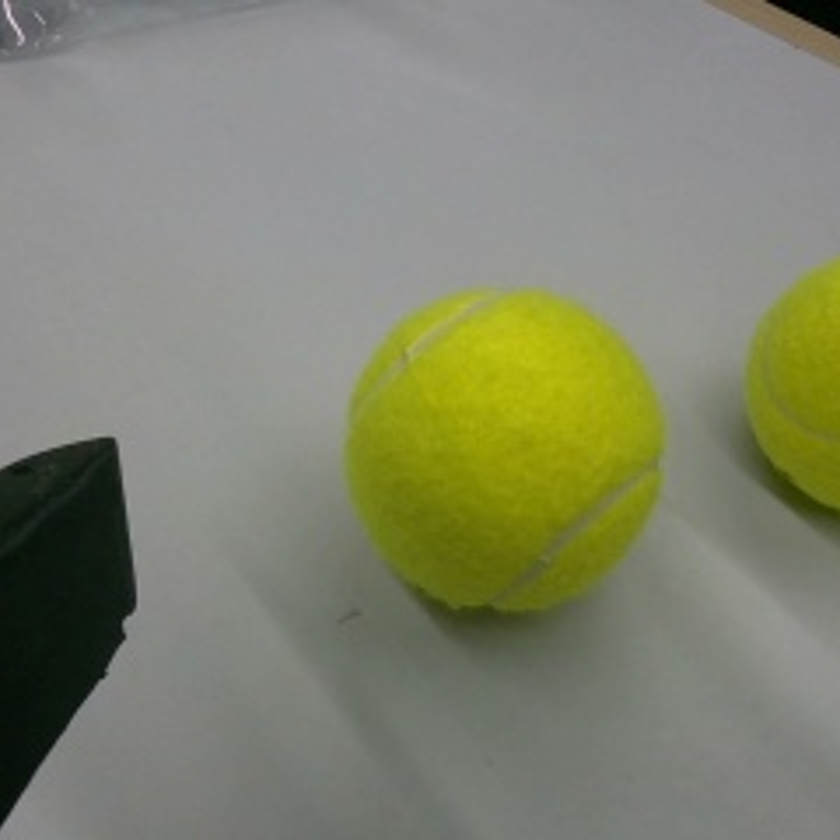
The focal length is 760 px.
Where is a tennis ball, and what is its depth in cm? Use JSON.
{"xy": [509, 425], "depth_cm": 13.0}
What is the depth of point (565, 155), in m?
0.305
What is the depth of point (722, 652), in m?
0.175
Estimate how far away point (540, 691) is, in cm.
16.4
